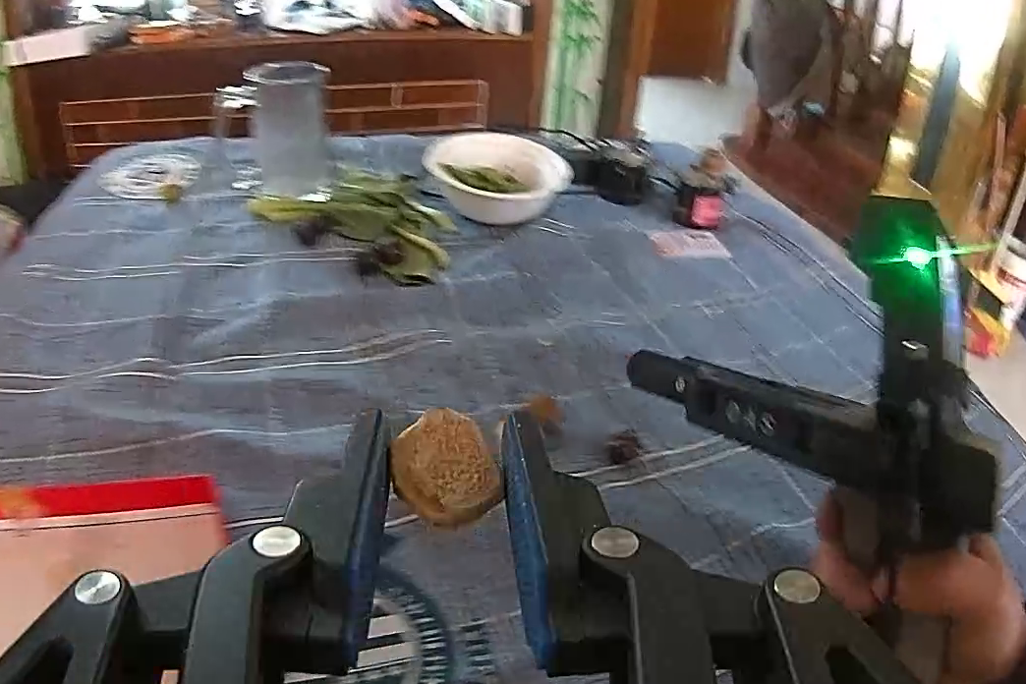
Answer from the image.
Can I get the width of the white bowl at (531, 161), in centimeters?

14.4 centimeters.

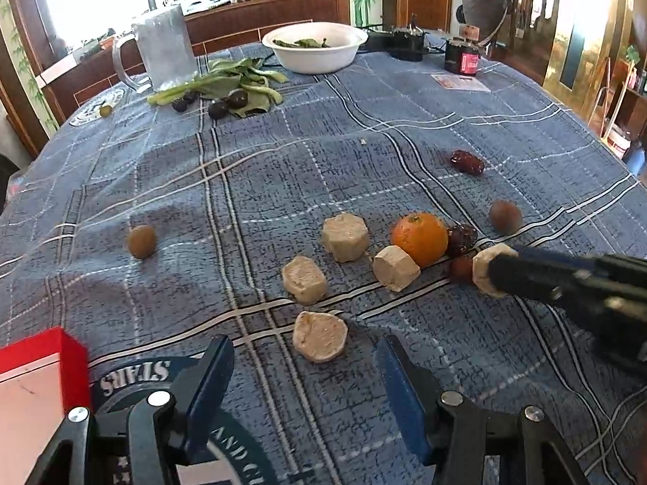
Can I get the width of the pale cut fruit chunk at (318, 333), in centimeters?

2.5 centimeters.

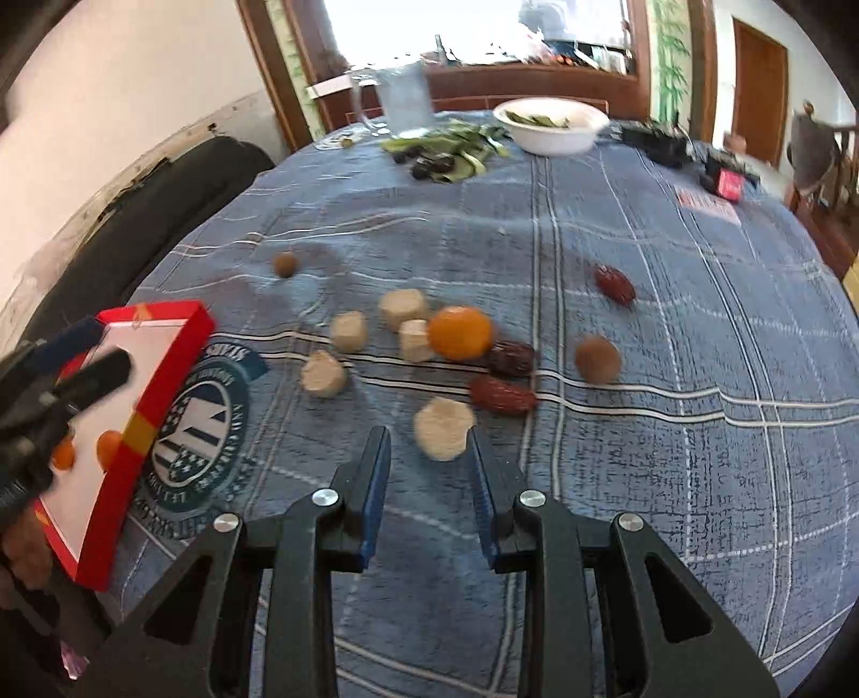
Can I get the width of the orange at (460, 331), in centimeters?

3.3 centimeters.

